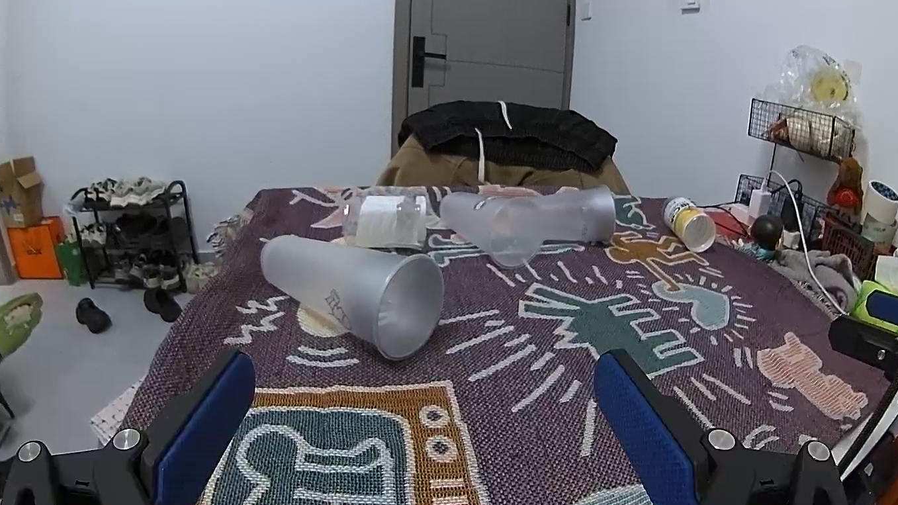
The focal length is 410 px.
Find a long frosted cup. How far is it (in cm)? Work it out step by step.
Pixel: (571, 213)
Opposite edges: (572, 190), (578, 241)
Span in pixels = √((578 − 572)² + (241 − 190)²) = 51 px
Physical span ≈ 7.1 cm
Depth = focal length × physical span ÷ span in pixels = 410 × 7.1 ÷ 51 = 57.1 cm
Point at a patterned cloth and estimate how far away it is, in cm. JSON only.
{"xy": [485, 402], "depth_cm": 27.6}
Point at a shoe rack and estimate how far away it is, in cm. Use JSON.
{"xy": [134, 229], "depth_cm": 158.7}
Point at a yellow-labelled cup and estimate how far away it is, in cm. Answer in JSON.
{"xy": [690, 223], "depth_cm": 53.1}
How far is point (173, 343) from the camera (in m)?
0.267
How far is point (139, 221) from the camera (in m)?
1.600
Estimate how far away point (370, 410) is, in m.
0.264
